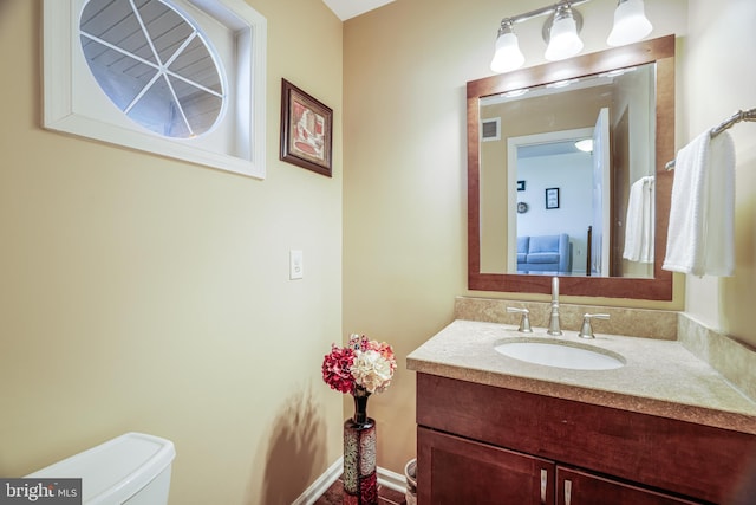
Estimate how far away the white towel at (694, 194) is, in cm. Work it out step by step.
Endpoints: (704, 131), (702, 276)
Real span ~ 37.2 cm
Span in the image = sqrt((704 - 702)**2 + (276 - 131)**2) = 145 px
Focal length ~ 330 px
Distance from the camera = focal length * real span / span in the image = 330 * 37.2 / 145 = 84.7 cm
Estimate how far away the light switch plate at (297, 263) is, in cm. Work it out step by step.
Endpoints: (296, 249), (296, 280)
Real span ~ 13.7 cm
Span in the image = 280 - 249 = 31 px
Distance from the camera = focal length * real span / span in the image = 330 * 13.7 / 31 = 145.8 cm
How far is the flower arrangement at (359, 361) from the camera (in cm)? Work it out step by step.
Endpoints: (321, 365), (397, 365)
Real span ~ 30.3 cm
Span in the image = 397 - 321 = 76 px
Distance from the camera = focal length * real span / span in the image = 330 * 30.3 / 76 = 131.6 cm
